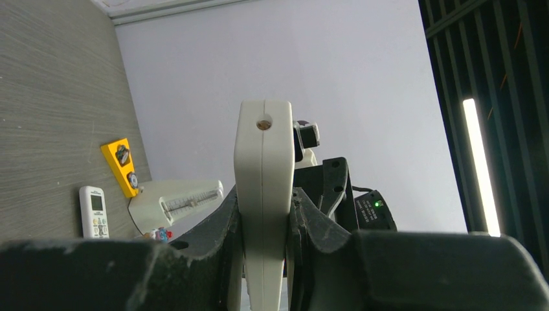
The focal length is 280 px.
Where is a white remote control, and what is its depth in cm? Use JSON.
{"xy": [92, 195], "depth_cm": 45.0}
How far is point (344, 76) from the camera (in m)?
0.872
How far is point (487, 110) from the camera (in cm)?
215.4
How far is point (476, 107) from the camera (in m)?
2.152
